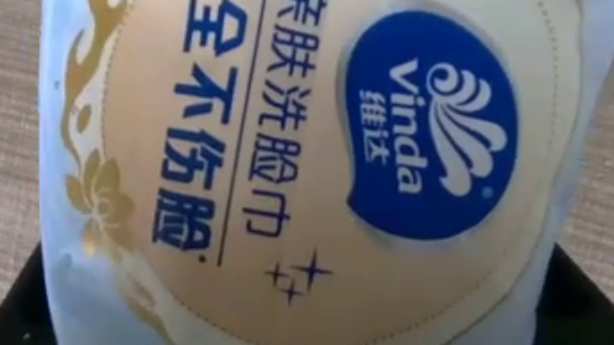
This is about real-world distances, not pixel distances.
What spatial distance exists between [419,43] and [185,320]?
4.0cm

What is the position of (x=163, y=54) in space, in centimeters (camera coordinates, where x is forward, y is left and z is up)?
(6.2, 1.5, 1.3)

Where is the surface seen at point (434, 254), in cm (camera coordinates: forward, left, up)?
(6.8, -1.4, -0.9)

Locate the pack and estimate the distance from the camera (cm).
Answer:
[298, 159], 6.4 cm

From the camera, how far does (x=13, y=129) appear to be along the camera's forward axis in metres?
0.167

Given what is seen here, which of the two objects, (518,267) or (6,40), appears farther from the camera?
(6,40)

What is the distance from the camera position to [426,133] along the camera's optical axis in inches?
2.58

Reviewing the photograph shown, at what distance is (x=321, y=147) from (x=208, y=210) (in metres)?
0.014

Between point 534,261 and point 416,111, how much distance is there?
0.081 ft

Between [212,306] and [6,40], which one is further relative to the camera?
[6,40]

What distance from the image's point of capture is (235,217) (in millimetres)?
64

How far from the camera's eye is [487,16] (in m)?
0.065

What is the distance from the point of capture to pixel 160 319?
0.215 ft

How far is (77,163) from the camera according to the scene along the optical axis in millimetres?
65

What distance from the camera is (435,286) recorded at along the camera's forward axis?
69 mm

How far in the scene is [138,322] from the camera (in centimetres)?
6.6

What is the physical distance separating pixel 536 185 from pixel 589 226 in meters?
0.117
